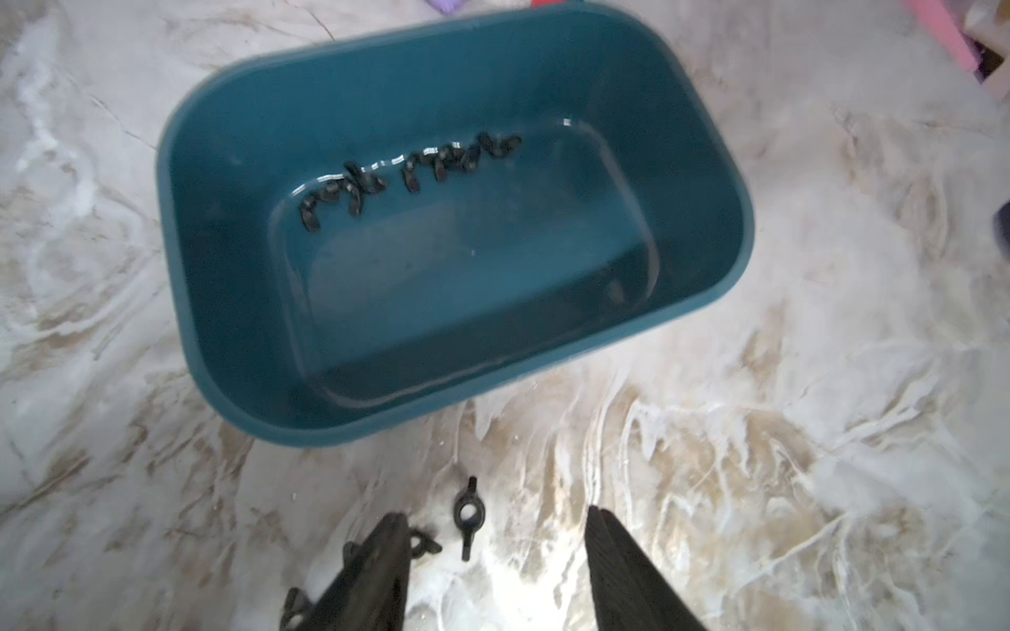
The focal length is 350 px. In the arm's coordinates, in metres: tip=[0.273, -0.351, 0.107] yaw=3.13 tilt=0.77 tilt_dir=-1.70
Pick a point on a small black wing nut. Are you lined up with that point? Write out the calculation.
Small black wing nut: at (464, 516)
Where the gripper would land if lowered straight down: (479, 489)
Error right in the image ≈ -0.008 m
Error up in the image ≈ -0.011 m
Image right, in the arm's axes = (cos(yaw), sin(yaw)) = (cos(3.13), sin(3.13)) = (-1.000, 0.012)
Image up, in the arm's axes = (-sin(yaw), cos(yaw)) = (-0.012, -1.000)
Move = error right * image right + error up * image up = -0.008 * (-1.000, 0.012) + (-0.011) * (-0.012, -1.000) = (0.008, 0.011) m
Target = tip + move = (0.273, -0.351) + (0.008, 0.011) = (0.281, -0.340) m
Distance to move = sqrt(0.008^2 + 0.011^2) = 0.014 m
Lined up (within 0.02 m)? 0.014 < 0.02, so yes
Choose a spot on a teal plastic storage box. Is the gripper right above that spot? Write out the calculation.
Teal plastic storage box: at (682, 164)
Where the gripper would land if lowered straight down: (479, 489)
Error right in the image ≈ 0.099 m
Error up in the image ≈ 0.150 m
Image right, in the arm's axes = (cos(yaw), sin(yaw)) = (cos(3.13), sin(3.13)) = (-1.000, 0.012)
Image up, in the arm's axes = (-sin(yaw), cos(yaw)) = (-0.012, -1.000)
Move = error right * image right + error up * image up = 0.099 * (-1.000, 0.012) + 0.150 * (-0.012, -1.000) = (-0.101, -0.149) m
Target = tip + move = (0.273, -0.351) + (-0.101, -0.149) = (0.172, -0.500) m
Distance to move = sqrt((-0.101)^2 + (-0.149)^2) = 0.180 m
Lined up (within 0.02 m)? 0.180 >= 0.02, so no
